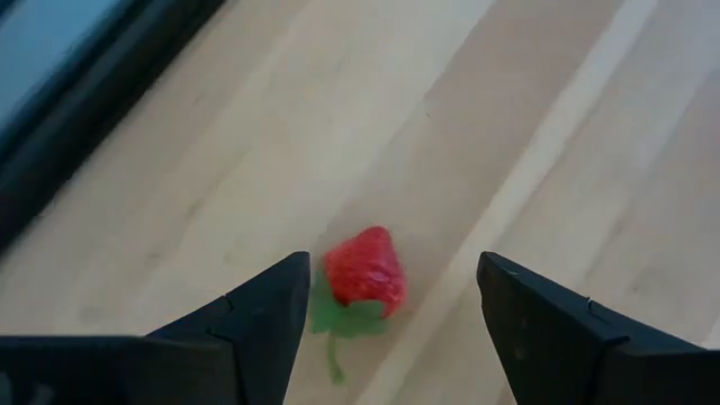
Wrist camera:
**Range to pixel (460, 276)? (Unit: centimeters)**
13.9cm.

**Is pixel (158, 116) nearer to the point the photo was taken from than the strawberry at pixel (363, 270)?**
No

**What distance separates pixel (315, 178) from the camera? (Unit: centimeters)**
Around 14.7cm.

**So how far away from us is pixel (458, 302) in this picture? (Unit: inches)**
5.4in, roughly.

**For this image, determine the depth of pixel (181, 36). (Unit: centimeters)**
Looks like 15.7cm.

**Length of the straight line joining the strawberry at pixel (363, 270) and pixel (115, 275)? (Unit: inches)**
About 3.9in apart.

